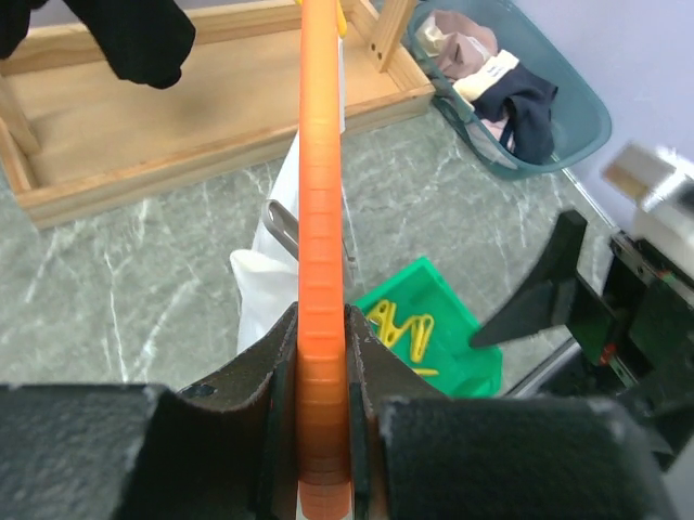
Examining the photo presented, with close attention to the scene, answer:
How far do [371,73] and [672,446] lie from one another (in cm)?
64.4

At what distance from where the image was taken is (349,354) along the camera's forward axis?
0.096 meters

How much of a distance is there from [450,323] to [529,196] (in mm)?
319

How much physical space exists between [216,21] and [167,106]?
0.154m

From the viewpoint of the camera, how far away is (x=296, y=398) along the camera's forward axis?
102 mm

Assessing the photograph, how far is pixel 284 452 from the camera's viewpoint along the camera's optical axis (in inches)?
3.34

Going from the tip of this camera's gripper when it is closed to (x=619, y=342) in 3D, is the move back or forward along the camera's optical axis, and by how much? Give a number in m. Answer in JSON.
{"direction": "forward", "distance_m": 0.132}

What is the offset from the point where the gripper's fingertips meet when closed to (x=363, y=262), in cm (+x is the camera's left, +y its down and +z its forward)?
(-3.0, -1.8, 41.0)

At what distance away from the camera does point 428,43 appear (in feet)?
2.208

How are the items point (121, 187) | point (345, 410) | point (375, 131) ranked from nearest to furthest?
point (345, 410) < point (121, 187) < point (375, 131)

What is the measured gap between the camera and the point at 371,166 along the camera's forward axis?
0.628m

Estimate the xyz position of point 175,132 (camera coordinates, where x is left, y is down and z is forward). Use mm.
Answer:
(224, -171, 555)

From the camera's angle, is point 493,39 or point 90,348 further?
point 493,39

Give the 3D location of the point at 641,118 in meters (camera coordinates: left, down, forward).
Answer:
(-0.473, -0.230, 0.670)

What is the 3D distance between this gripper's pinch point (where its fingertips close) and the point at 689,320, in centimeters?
19.1

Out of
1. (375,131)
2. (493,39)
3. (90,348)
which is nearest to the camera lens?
(90,348)

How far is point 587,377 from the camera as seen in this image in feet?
1.862

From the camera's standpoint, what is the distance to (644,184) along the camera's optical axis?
211 millimetres

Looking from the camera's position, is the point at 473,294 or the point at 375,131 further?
the point at 375,131

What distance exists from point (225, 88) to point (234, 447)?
63.7 cm

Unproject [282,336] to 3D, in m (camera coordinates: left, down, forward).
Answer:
(0.016, 0.019, 0.110)

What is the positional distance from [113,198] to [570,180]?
716mm

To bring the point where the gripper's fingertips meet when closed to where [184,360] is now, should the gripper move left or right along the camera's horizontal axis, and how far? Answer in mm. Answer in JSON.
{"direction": "left", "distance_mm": 165}

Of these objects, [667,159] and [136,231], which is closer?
[667,159]

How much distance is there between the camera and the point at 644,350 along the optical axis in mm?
248

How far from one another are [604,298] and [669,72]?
0.542 m

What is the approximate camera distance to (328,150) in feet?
0.354
